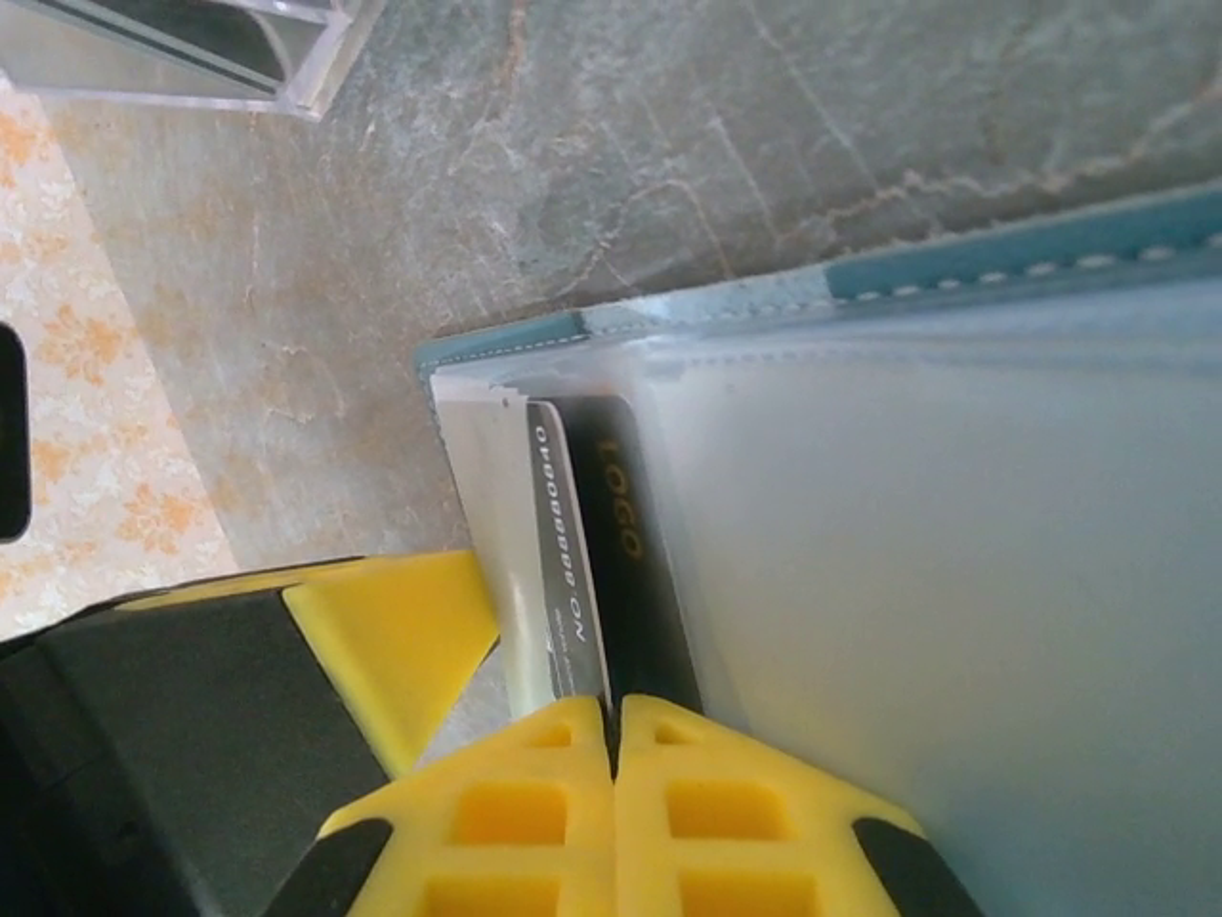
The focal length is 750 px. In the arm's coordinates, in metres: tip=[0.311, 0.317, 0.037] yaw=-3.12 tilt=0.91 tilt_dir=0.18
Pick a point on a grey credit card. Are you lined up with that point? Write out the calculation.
Grey credit card: pixel (575, 639)
Spot straight below the gripper: (663, 705)
Gap right in the picture ≈ -0.015 m
Gap up in the picture ≈ 0.002 m
Picture right, in the arm's axes = (cos(yaw), sin(yaw)) = (cos(-3.12), sin(-3.12)) = (-1.000, -0.022)
Picture up, in the arm's axes = (-sin(yaw), cos(yaw)) = (0.022, -1.000)
Move = gap right × picture right + gap up × picture up = -0.015 × (-1.000, -0.022) + 0.002 × (0.022, -1.000) = (0.015, -0.002) m
Target = tip + move = (0.311, 0.317) + (0.015, -0.002) = (0.326, 0.315) m
Distance to move = √(0.015² + (-0.002)²) = 0.015 m
Lined up (within 0.02 m)? 0.015 < 0.02, so yes
